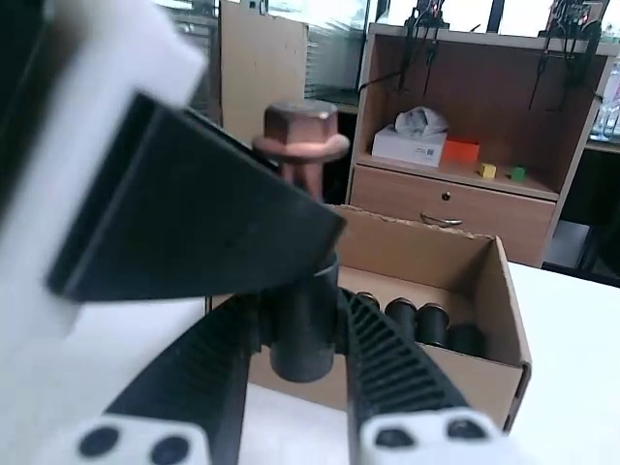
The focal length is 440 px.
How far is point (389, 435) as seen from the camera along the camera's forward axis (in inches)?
3.02

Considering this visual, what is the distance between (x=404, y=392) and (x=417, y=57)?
1.136 meters

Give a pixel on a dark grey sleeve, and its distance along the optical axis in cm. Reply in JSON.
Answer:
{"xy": [302, 354], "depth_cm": 12.4}

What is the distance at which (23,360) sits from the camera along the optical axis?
8.87 inches

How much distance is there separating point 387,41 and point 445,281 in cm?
89.0

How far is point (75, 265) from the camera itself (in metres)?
0.061

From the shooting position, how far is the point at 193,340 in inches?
4.10

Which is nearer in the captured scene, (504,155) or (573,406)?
(573,406)

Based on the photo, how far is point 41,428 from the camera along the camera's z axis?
19.0cm

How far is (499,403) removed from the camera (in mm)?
183

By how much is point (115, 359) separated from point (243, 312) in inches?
5.87

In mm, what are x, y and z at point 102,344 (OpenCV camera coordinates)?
(-112, 64, 242)

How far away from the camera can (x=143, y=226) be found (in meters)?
0.064

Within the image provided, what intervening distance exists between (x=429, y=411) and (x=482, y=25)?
1.330m

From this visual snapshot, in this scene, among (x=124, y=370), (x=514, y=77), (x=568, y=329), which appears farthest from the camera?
(x=514, y=77)

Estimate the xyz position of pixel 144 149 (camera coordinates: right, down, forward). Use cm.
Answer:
(-2.2, -1.1, 6.0)

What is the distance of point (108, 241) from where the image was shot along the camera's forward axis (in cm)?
6.1

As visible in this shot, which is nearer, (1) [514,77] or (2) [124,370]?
(2) [124,370]
